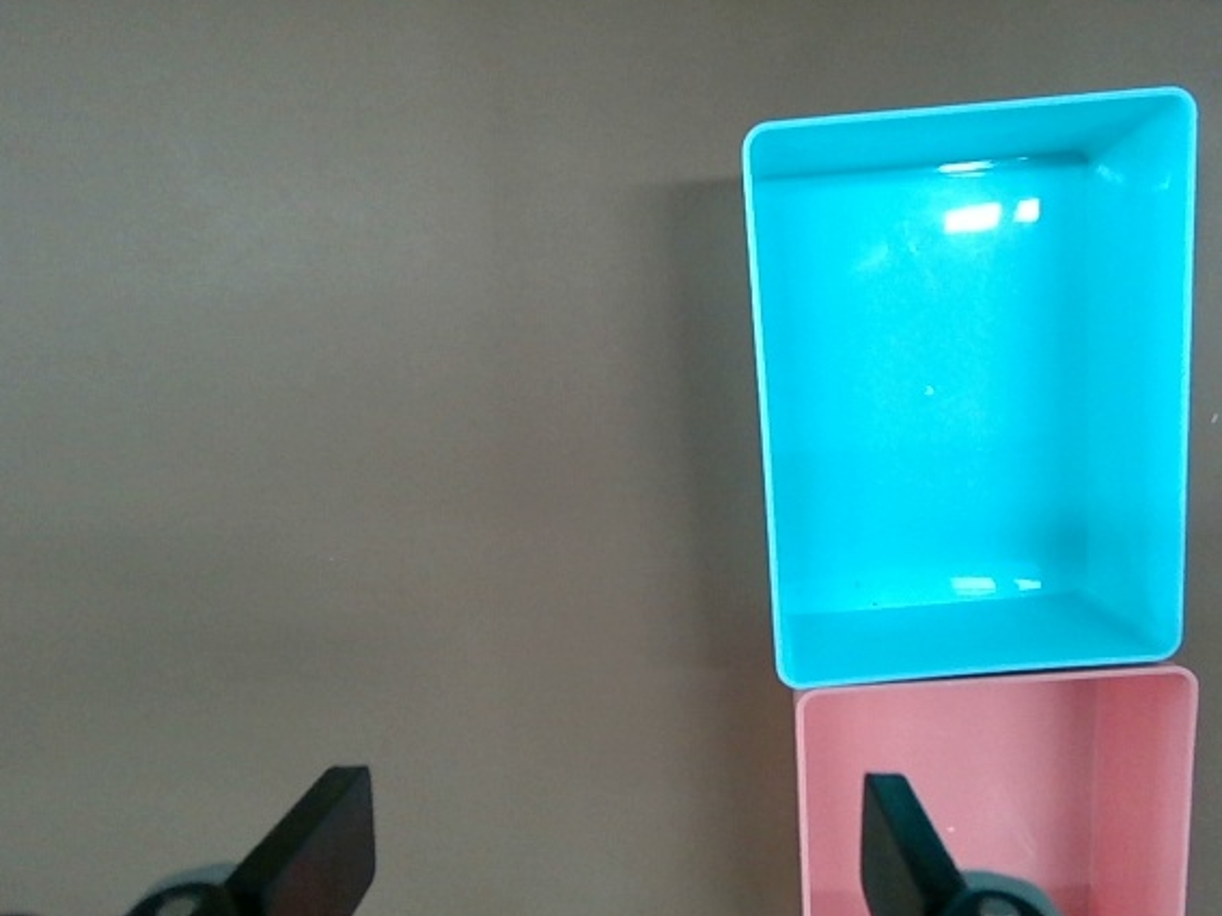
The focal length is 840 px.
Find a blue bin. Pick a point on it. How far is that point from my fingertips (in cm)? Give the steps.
Where the fingertips would meet: pixel (625, 792), depth ≈ 16.4 cm
Blue bin: pixel (973, 268), depth ≈ 55.2 cm
Forward = object depth - fingertip depth = 55.2 - 16.4 = 38.8 cm
Right of the fingertips ≈ 20.6 cm
Down from the fingertips ≈ -20.6 cm
Total distance = sqrt(forward^2 + right^2 + down^2) = sqrt(38.8^2 + 20.6^2 + (-20.6)^2) = 48.5 cm
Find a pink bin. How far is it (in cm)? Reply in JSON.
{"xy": [1050, 781], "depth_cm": 61.2}
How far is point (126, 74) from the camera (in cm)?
54.1
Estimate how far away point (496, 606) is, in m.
0.60
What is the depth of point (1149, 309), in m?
0.49
